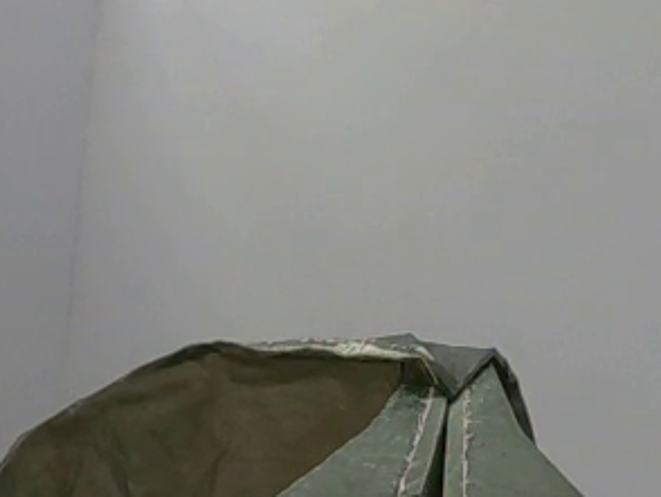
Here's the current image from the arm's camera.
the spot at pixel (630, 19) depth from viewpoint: 18 in.
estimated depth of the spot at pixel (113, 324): 37 in.
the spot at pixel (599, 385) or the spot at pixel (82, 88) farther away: The spot at pixel (82, 88).
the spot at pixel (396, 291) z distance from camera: 24 in.
